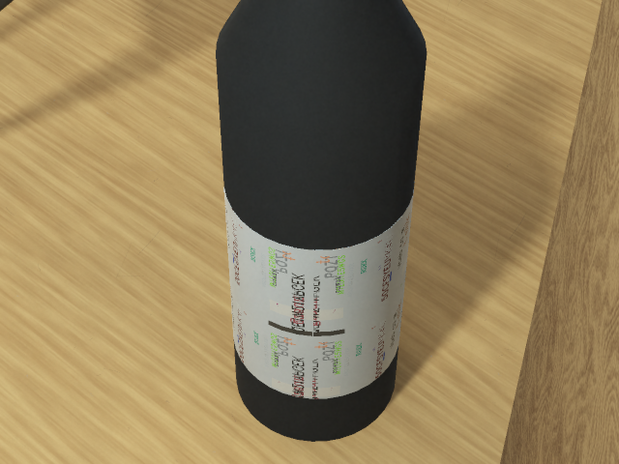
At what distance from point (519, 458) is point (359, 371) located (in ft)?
0.41

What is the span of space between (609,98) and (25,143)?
0.52 meters

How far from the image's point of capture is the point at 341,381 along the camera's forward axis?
25.24 inches

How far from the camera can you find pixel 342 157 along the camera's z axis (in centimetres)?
52.2

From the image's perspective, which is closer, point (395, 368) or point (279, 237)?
point (279, 237)

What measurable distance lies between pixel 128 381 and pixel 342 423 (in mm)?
123

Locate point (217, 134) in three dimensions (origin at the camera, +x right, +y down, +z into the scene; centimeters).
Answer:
(-6.0, -6.3, 83.4)

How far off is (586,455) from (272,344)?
0.897ft

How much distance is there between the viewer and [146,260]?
762 mm

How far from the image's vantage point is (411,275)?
0.76 m

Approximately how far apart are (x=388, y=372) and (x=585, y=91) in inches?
10.69

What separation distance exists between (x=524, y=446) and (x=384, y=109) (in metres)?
0.15

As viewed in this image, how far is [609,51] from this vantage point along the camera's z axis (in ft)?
1.27

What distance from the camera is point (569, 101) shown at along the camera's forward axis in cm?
85.7

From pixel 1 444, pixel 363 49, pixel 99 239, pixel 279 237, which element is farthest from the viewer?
pixel 99 239

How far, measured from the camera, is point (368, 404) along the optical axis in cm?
67.0

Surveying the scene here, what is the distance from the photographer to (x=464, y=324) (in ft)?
2.40

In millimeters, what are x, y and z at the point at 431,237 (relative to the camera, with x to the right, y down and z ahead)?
(74, 3, 776)

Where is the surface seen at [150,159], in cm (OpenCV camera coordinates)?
(-10.1, -4.7, 81.9)

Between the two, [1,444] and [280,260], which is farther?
[1,444]

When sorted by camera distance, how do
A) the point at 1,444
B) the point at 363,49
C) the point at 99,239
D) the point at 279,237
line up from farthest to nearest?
the point at 99,239
the point at 1,444
the point at 279,237
the point at 363,49

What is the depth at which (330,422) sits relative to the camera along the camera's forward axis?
667 mm

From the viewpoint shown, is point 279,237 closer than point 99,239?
Yes
